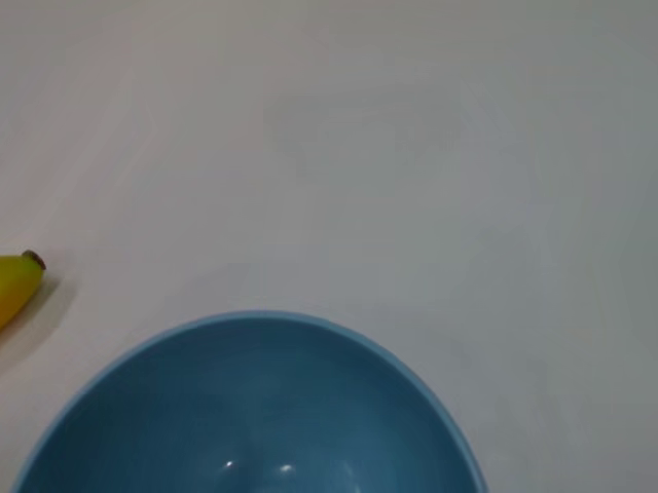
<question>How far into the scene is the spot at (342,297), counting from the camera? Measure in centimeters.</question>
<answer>I'd estimate 28.7 centimeters.</answer>
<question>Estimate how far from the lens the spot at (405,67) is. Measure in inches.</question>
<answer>About 14.1 inches.</answer>
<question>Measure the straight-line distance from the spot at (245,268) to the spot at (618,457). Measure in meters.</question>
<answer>About 0.179 meters.</answer>
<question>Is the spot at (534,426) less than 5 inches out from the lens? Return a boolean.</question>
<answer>false</answer>
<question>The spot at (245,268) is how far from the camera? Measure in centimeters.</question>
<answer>It's about 30.4 centimeters away.</answer>
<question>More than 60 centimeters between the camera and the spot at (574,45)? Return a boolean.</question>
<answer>false</answer>
